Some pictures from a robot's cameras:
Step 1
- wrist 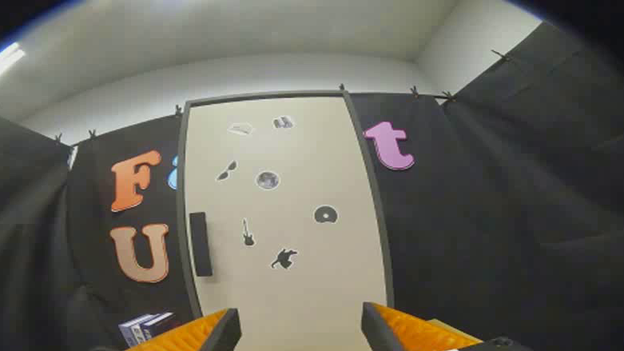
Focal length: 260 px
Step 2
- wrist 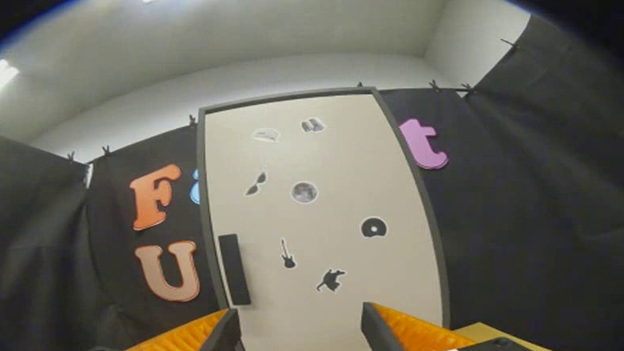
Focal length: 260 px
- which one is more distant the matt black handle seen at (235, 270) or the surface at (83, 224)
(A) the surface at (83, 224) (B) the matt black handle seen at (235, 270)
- (A) the surface at (83, 224)
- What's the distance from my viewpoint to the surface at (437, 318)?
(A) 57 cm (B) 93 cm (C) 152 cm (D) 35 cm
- (D) 35 cm
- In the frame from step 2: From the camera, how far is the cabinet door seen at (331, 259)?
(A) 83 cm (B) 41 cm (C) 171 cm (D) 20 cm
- (B) 41 cm
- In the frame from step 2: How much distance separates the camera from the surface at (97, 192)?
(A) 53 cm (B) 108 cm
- (B) 108 cm
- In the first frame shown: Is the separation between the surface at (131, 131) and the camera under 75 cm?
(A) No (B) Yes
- (A) No
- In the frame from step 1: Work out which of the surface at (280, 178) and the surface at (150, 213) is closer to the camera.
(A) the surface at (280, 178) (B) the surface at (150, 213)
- (A) the surface at (280, 178)
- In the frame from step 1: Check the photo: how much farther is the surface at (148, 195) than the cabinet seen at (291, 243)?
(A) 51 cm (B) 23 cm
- (A) 51 cm
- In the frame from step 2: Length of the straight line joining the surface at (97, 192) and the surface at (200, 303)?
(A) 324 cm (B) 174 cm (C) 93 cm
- (C) 93 cm
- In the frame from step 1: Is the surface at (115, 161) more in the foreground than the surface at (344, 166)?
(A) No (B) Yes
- (A) No
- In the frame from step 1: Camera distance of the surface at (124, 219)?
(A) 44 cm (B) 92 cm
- (B) 92 cm
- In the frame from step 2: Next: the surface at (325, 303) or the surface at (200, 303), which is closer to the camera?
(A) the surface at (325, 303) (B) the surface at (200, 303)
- (A) the surface at (325, 303)
